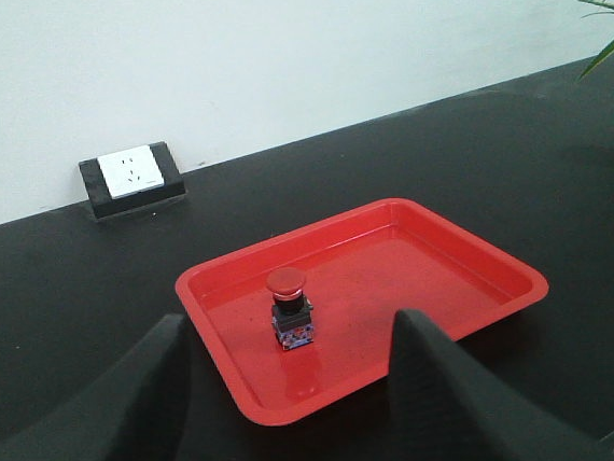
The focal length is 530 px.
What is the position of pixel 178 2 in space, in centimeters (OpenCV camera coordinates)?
(-20.5, -36.4, 83.9)

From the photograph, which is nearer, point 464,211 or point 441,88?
point 464,211

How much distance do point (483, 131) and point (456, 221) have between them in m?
0.334

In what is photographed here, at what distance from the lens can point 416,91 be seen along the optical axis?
1129mm

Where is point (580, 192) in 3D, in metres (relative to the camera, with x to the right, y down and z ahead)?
(0.379, -0.054, 0.755)

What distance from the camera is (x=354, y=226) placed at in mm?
700

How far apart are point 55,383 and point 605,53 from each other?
36.66 inches

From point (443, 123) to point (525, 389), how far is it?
672 mm

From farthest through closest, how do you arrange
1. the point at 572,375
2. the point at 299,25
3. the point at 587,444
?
the point at 299,25
the point at 572,375
the point at 587,444

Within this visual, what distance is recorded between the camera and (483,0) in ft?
3.642

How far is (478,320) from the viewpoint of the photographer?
50.1 centimetres

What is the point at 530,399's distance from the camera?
0.461 meters

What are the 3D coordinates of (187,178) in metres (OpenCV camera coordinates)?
(-0.212, -0.093, 0.942)

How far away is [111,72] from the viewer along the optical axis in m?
0.840

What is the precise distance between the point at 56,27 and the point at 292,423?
0.668 meters

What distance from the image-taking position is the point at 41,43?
30.63 inches

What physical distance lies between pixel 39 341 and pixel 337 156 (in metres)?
0.567

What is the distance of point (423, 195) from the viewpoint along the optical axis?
2.602 feet

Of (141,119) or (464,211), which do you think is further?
(141,119)

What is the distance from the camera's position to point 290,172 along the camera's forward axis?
0.916 meters

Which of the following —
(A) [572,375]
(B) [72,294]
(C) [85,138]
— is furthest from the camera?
(C) [85,138]

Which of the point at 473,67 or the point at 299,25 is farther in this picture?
the point at 473,67

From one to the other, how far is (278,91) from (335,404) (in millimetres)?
662
